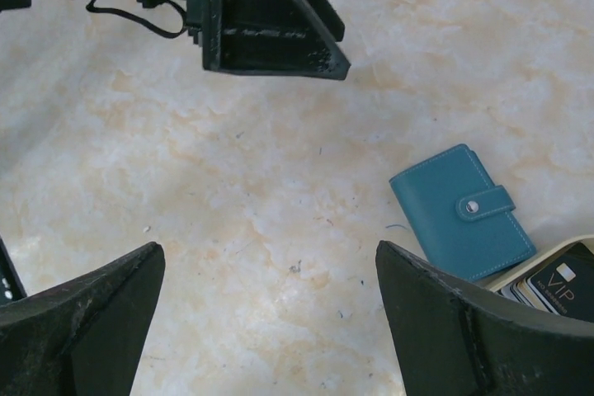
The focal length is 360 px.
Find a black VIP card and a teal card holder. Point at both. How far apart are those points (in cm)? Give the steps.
Black VIP card: pixel (578, 288), depth: about 24.5 cm
Teal card holder: pixel (474, 241), depth: about 28.1 cm
Gap across the image: about 6.0 cm
Depth gap = 28.1 - 24.5 = 3.6 cm
Distance = sqrt(gap across the image^2 + depth gap^2) = sqrt(6.0^2 + 3.6^2) = 7.0 cm
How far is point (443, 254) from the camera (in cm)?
28.7
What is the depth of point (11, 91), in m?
0.507
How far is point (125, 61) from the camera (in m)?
0.460
